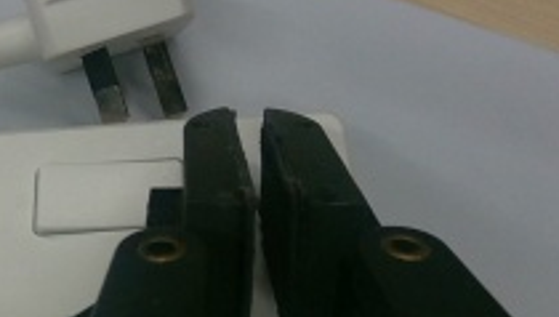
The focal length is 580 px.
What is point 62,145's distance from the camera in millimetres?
114

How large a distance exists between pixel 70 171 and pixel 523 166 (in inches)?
4.20

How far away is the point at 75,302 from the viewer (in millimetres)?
102

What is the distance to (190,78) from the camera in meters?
0.15

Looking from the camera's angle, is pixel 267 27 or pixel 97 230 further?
pixel 267 27

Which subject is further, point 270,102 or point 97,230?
point 270,102

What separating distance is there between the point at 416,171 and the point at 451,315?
0.08 metres

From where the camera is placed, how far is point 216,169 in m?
0.08

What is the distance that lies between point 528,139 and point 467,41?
0.100 ft

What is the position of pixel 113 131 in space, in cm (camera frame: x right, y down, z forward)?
(-3.4, -0.5, 11.6)

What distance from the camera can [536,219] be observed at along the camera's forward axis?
0.475 feet

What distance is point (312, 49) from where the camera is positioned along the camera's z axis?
15.7 cm

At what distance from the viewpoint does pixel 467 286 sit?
0.228ft

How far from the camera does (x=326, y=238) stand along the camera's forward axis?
0.08 metres

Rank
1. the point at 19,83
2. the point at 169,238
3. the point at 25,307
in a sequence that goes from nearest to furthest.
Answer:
the point at 169,238
the point at 25,307
the point at 19,83

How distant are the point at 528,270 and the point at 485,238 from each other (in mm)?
11

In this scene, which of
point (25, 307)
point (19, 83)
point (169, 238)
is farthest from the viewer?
point (19, 83)

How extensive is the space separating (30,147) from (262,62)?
0.07 meters

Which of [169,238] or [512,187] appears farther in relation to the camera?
[512,187]

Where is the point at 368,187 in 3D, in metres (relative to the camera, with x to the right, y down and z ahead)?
(0.021, 0.007, 0.144)

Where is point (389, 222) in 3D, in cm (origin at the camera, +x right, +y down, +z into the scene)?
(2.5, 1.5, 14.1)

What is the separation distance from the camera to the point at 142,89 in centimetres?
14.4
